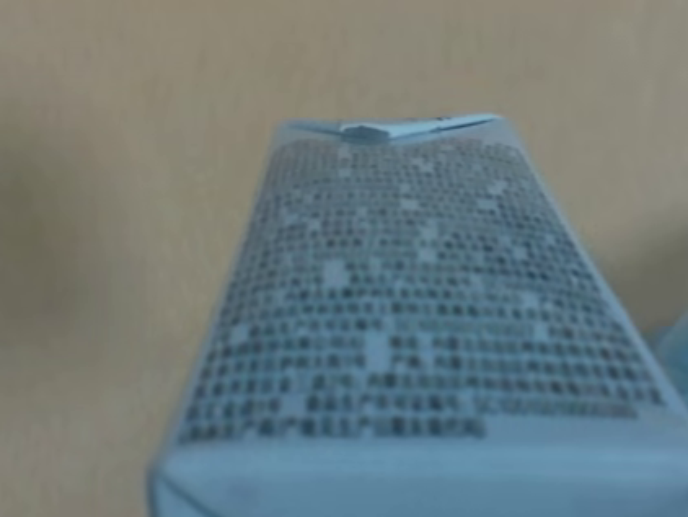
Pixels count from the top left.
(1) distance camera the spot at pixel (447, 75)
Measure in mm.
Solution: 314 mm.
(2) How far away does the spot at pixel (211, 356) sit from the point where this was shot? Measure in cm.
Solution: 7.8 cm.
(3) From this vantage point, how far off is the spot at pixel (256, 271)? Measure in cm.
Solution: 9.1 cm.
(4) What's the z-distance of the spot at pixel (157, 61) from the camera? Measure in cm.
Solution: 30.8 cm.
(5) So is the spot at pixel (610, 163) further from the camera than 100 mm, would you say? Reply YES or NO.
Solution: YES.
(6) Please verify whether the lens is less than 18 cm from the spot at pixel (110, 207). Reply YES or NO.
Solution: NO.
